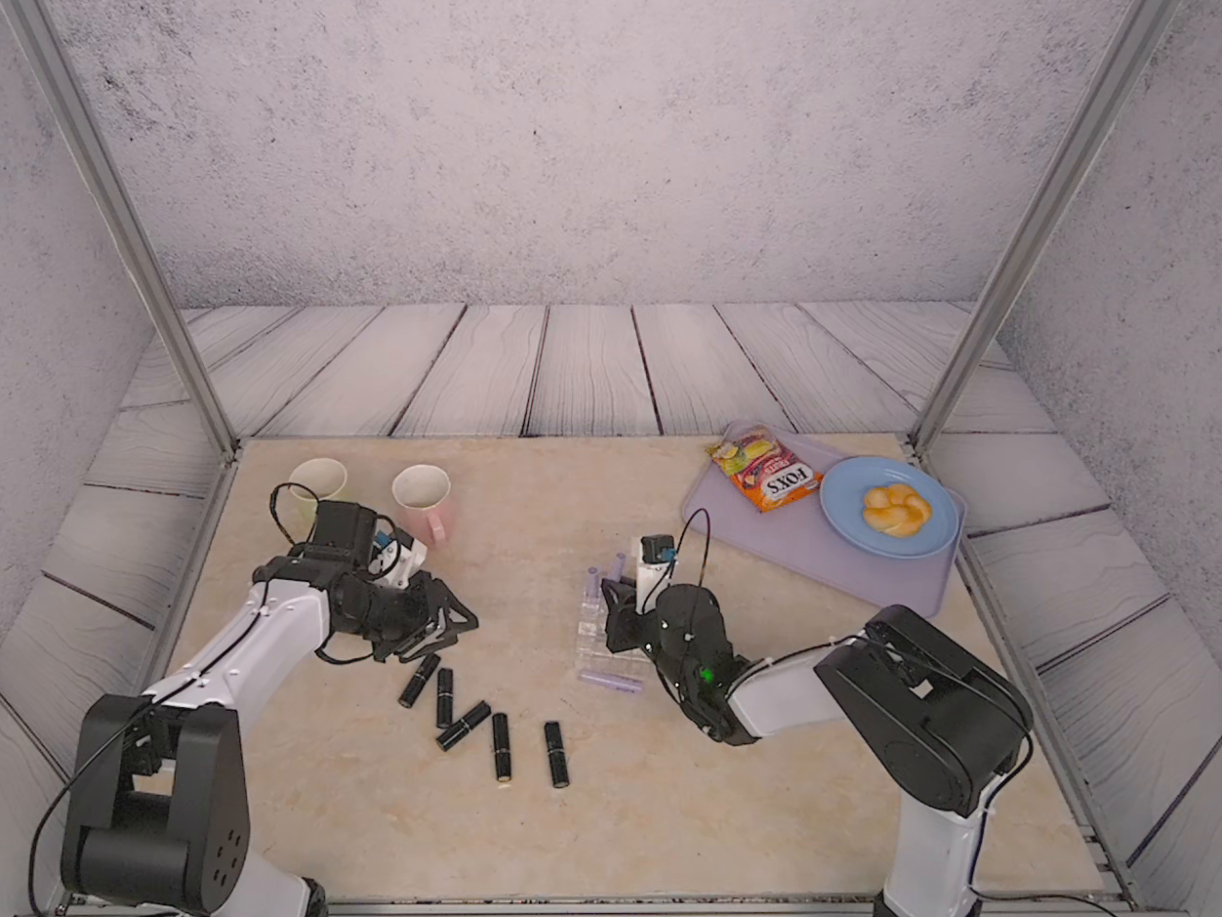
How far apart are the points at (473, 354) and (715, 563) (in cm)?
48.6
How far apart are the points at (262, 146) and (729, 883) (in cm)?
101.8
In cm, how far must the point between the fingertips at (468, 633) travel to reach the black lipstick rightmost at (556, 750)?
17.8
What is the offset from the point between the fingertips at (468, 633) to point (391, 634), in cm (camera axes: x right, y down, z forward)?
-7.2, -1.6, -9.0
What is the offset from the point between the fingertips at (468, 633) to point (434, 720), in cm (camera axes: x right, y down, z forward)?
-4.6, 11.8, 5.1
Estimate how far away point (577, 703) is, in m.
0.94
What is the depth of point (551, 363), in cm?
115.7
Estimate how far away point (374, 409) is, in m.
1.23
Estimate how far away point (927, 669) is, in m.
0.57
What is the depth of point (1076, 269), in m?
0.92
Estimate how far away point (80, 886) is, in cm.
44.9
